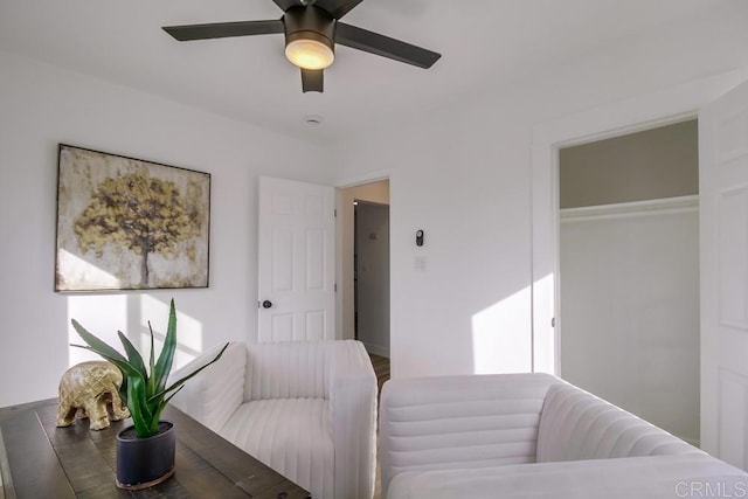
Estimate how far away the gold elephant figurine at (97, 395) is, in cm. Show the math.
Edge pixels: (57, 414), (130, 414)
Real size ≈ 24.0 cm
Apparent size = 130 - 57 = 73 px
Focal length ≈ 350 px
Distance from the camera = focal length * real size / apparent size = 350 * 24.0 / 73 = 115.1 cm
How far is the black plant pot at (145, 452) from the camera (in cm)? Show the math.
Edge pixels: (132, 425), (132, 490)
Real size ≈ 15.6 cm
Apparent size = 490 - 425 = 65 px
Distance from the camera = focal length * real size / apparent size = 350 * 15.6 / 65 = 84.0 cm
